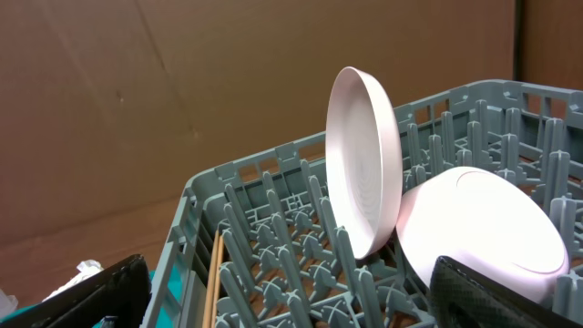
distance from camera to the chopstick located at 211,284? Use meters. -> The camera is 0.330 meters from the chopstick located at 211,284.
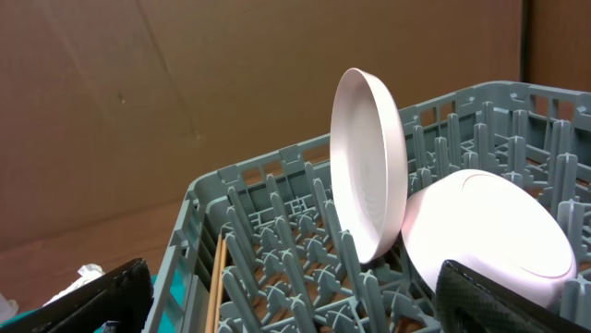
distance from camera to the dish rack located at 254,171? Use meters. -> The camera is 0.447 meters from the dish rack located at 254,171.
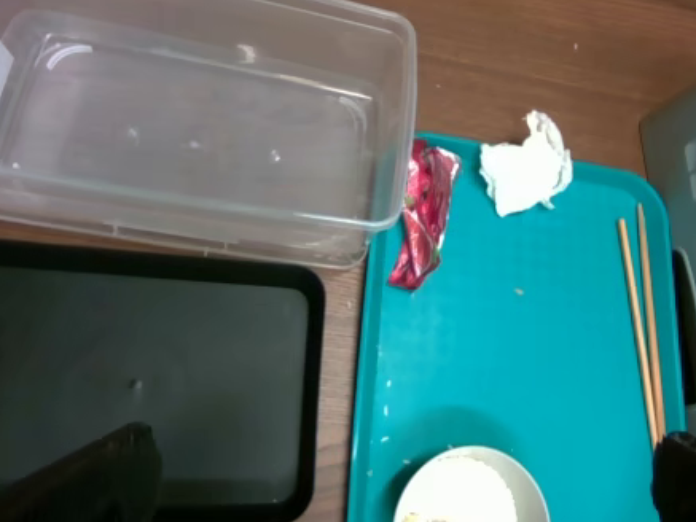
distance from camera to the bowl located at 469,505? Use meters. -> The camera is 0.393 meters from the bowl located at 469,505.
